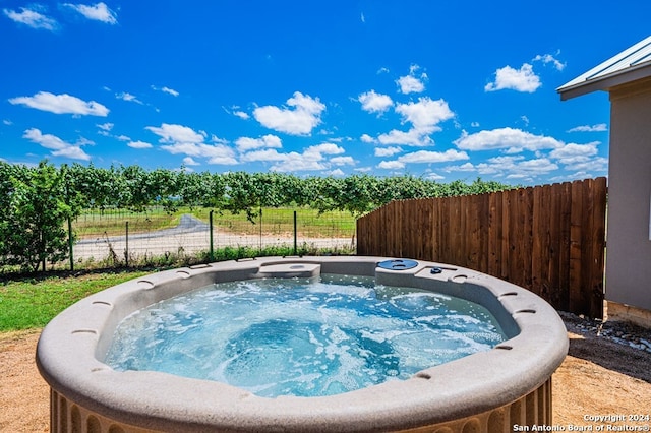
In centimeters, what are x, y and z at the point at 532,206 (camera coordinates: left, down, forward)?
(-285, -13, 502)

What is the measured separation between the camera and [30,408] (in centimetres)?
274

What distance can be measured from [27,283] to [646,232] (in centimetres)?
938

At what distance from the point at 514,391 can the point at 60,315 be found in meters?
3.10

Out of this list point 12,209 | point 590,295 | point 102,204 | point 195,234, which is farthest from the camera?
point 195,234

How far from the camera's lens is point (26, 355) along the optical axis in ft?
12.1

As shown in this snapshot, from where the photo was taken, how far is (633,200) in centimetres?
411

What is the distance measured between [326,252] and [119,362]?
6.48m

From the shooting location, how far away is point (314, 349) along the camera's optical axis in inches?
129

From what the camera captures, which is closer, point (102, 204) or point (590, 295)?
point (590, 295)

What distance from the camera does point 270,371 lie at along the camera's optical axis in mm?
2803

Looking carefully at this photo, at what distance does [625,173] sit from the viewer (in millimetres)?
4195

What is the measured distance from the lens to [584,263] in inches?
177

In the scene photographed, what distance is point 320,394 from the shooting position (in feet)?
8.05

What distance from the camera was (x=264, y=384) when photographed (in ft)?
8.51

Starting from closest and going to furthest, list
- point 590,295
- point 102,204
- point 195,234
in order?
point 590,295, point 102,204, point 195,234

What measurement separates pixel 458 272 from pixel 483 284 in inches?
26.9

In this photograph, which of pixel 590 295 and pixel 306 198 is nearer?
pixel 590 295

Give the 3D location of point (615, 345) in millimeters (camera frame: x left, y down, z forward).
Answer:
(-2932, 1299, 3686)

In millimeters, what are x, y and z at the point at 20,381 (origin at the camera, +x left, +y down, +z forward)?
(2631, 1427, 3152)

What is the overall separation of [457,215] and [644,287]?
267 centimetres

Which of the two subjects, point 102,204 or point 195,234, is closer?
point 102,204

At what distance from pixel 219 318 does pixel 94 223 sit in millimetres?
6683
